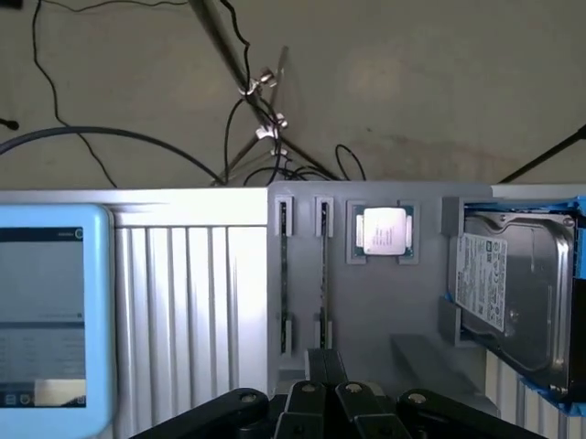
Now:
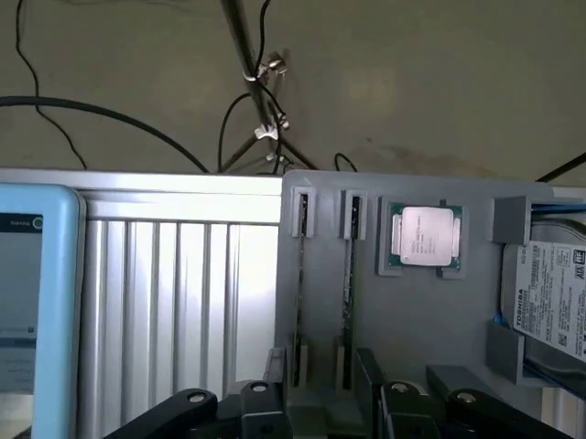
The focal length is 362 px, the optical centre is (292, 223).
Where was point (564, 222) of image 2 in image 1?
[482, 219]
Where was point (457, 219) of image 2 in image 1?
[409, 217]
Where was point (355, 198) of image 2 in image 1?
[324, 203]
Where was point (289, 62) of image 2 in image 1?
[288, 60]
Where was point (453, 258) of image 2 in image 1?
[407, 248]
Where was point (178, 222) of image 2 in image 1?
[186, 227]
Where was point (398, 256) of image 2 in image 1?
[362, 248]
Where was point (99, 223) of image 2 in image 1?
[124, 230]
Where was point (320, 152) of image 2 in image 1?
[320, 144]
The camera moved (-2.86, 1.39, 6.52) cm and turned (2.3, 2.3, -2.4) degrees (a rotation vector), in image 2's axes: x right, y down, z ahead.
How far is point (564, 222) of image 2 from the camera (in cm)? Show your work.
Same point in image 1: (482, 219)
Lens distortion: small
With the camera's turn undone = (482, 219) rotated by (-2.3, -2.3, 2.4) degrees = (464, 241)
Shift in x = 464 - 564 = -100 px
Pixels from centre = 464 - 292 = 172 px
Depth = (focal length · move right - pixels from centre · move ahead) / shift = (362 · (-2.86) - 172 · 6.52) / (-100) = (-1035.32 - 1121.44) / (-100) = -2156.76 / (-100) = 21.6 cm
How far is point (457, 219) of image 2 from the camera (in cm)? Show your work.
Same point in image 1: (409, 217)
Lens distortion: small
With the camera's turn undone = (409, 217) rotated by (-2.3, -2.3, 2.4) degrees = (393, 236)
Shift in x = 393 - 457 = -64 px
Pixels from centre = 393 - 292 = 101 px
Depth = (focal length · move right - pixels from centre · move ahead) / shift = (362 · (-2.86) - 101 · 6.52) / (-64) = (-1035.32 - 658.52) / (-64) = -1693.84 / (-64) = 26.5 cm
